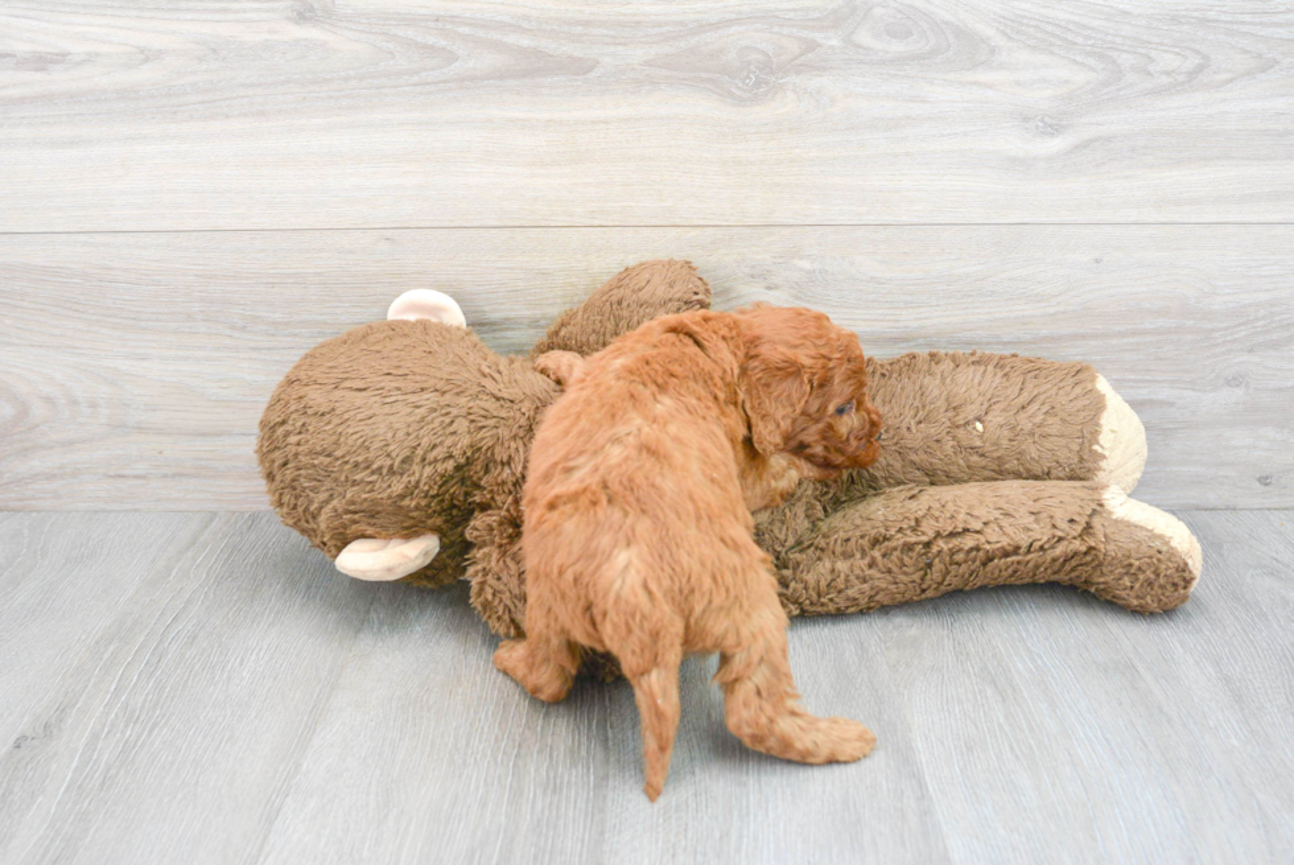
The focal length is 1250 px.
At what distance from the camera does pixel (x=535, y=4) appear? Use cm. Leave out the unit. 81
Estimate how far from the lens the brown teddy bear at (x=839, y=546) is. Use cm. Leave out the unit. 81
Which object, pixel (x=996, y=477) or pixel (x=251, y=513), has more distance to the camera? pixel (x=251, y=513)
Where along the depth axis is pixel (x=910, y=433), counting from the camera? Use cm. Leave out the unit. 84
